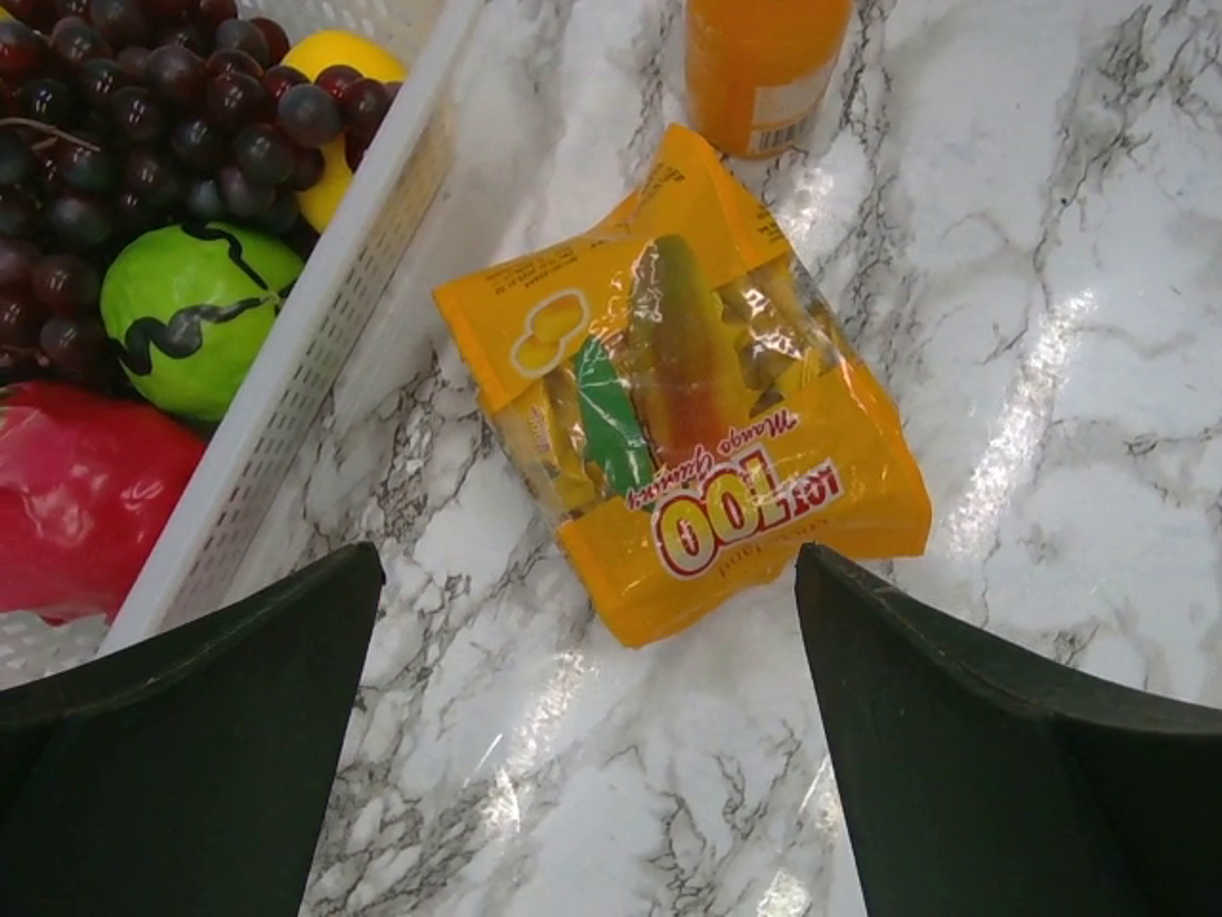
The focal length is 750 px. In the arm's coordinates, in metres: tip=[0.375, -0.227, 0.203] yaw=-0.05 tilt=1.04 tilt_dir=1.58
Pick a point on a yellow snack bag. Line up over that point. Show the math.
Yellow snack bag: at (678, 430)
Spot straight below the gripper: (632, 573)
Error right in the picture ≈ 0.017 m
Error up in the picture ≈ 0.049 m
Picture right, in the arm's axes = (cos(yaw), sin(yaw)) = (cos(-0.05), sin(-0.05)) = (0.999, -0.050)
Picture up, in the arm's axes = (-sin(yaw), cos(yaw)) = (0.050, 0.999)
Move = error right × picture right + error up × picture up = 0.017 × (0.999, -0.050) + 0.049 × (0.050, 0.999) = (0.019, 0.048) m
Target = tip + move = (0.375, -0.227) + (0.019, 0.048) = (0.394, -0.179) m
Distance to move = √(0.019² + 0.048²) = 0.052 m
Lined up before moving (within 0.02 m)? 0.052 ≥ 0.02, so no
